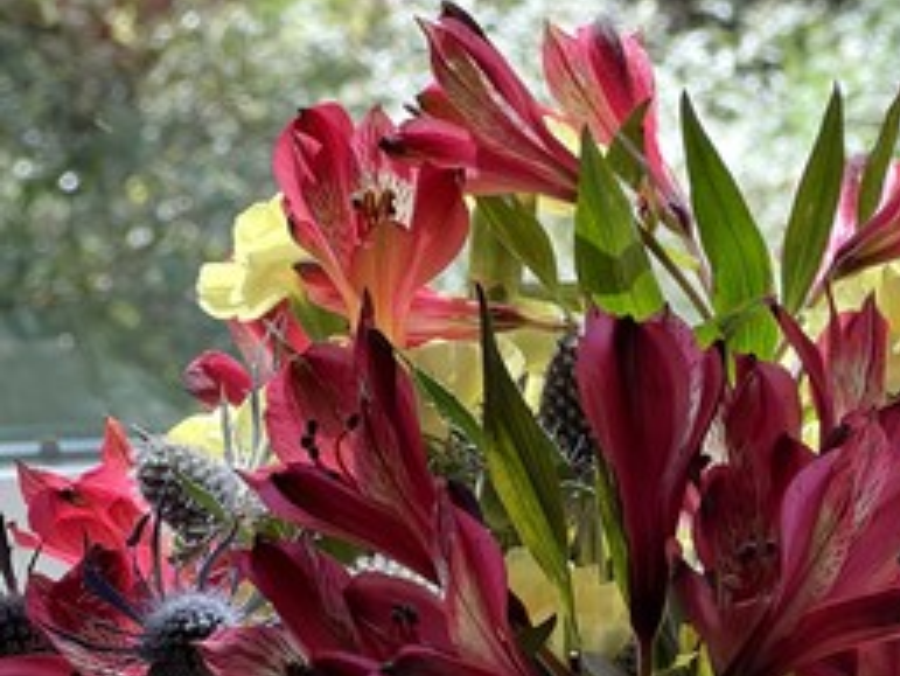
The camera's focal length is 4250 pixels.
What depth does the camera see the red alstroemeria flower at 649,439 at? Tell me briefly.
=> Roughly 70.6 cm.
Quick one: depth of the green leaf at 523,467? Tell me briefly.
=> Estimated at 73.7 cm.
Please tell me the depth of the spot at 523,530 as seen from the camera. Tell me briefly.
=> 74.1 cm from the camera.
